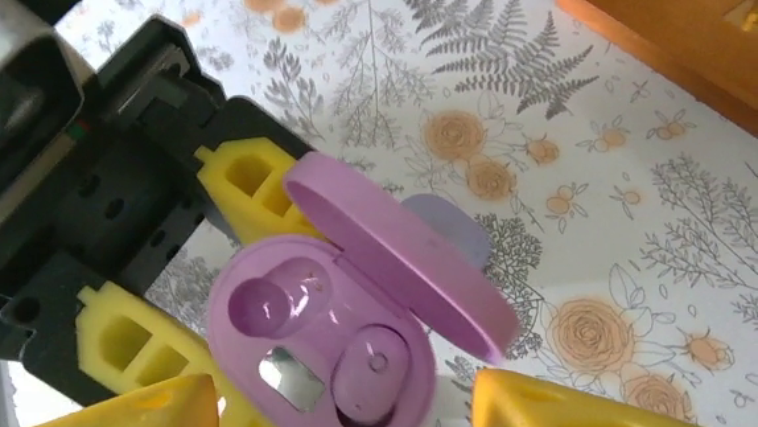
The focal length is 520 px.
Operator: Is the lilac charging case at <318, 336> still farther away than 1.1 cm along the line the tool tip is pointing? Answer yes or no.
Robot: Yes.
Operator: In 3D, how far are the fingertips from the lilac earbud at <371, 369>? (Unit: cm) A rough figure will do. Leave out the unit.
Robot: 2
